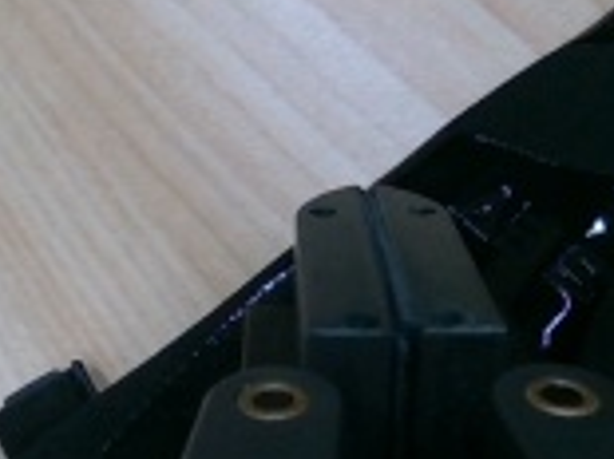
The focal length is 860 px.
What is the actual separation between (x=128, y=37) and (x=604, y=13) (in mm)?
75

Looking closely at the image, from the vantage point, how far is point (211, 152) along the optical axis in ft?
0.422

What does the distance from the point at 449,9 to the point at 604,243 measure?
53 mm

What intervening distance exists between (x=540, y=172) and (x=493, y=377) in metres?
0.040

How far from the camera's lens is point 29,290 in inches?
4.76

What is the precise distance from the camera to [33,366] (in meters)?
0.117

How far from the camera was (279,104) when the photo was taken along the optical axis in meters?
0.132

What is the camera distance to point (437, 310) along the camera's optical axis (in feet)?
0.249

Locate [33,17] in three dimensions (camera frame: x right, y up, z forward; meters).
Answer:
(-0.045, 0.035, 0.138)

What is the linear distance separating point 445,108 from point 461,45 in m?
0.013

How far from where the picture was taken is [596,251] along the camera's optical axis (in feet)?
0.334

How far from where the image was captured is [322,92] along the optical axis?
5.20 inches

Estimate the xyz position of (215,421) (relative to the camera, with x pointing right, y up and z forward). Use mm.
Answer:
(-7, -14, 65)

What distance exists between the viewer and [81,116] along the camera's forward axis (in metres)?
0.131

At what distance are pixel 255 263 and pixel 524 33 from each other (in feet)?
0.186

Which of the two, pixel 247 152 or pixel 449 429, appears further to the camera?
pixel 247 152

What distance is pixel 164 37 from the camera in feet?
0.447

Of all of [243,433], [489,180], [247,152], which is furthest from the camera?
[247,152]

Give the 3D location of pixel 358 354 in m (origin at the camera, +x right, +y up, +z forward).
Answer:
(0.004, -0.011, 0.074)

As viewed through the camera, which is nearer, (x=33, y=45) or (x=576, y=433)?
(x=576, y=433)

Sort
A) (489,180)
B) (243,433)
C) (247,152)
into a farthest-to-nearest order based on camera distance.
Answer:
(247,152)
(489,180)
(243,433)
